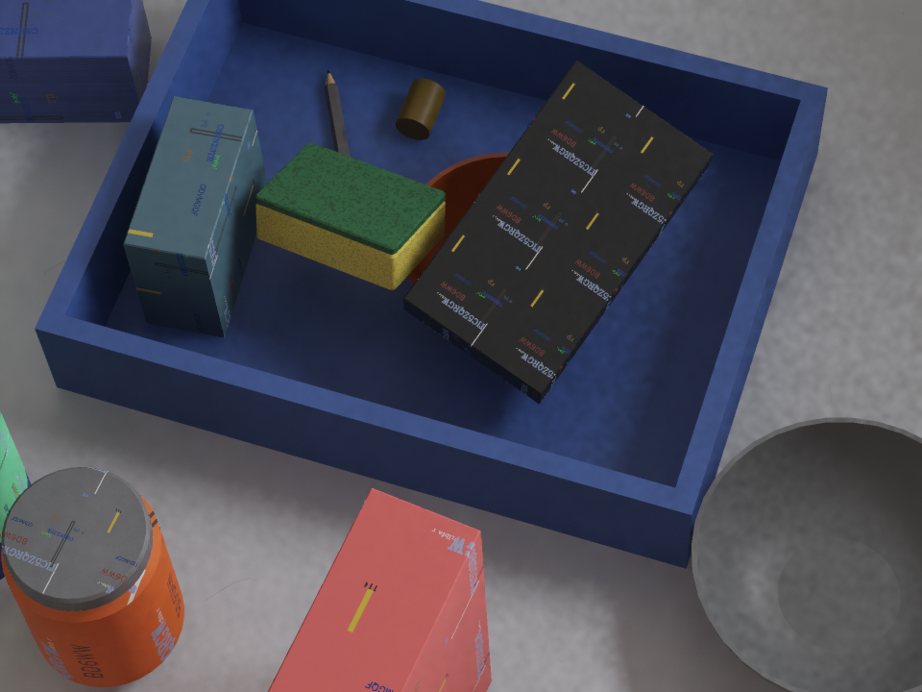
From the viewpoint of this photo, the jar at (x=92, y=577) is 1.4 metres away.
The distance from the camera to the surface at (x=661, y=433) is 1.6 metres.
Along the camera's viewing axis, the box at (x=197, y=216) is 1.5 metres out.
Between the jar at (x=92, y=577) and the surface at (x=707, y=185), the distance is 0.5 metres.
In the real scene, the sponge at (x=351, y=215) and the bowl at (x=818, y=556) are separated by 0.3 metres, point to point.
The depth of the sponge at (x=351, y=215) is 1.5 metres.
The scene depth at the bowl at (x=818, y=556) is 1.5 metres.
The box at (x=197, y=216) and the surface at (x=661, y=433) are 0.3 metres apart.
